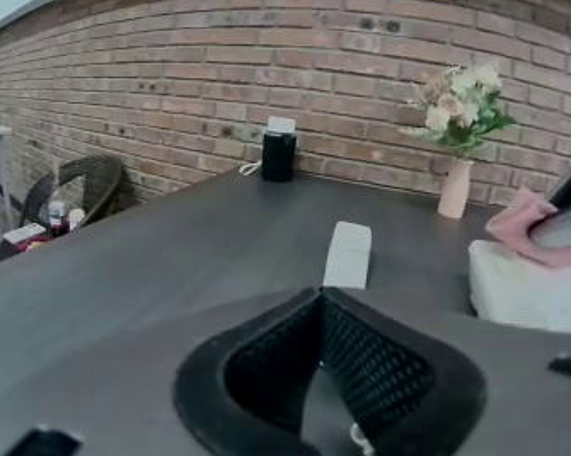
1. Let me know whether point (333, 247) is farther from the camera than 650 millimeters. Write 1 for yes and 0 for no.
0
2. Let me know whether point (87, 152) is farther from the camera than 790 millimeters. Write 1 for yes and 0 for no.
1
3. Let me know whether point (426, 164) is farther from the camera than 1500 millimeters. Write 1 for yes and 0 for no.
0
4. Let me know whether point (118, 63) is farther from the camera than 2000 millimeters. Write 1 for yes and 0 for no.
0
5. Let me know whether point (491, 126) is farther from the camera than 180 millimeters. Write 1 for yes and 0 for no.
1
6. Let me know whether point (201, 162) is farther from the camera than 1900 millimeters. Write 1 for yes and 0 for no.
0
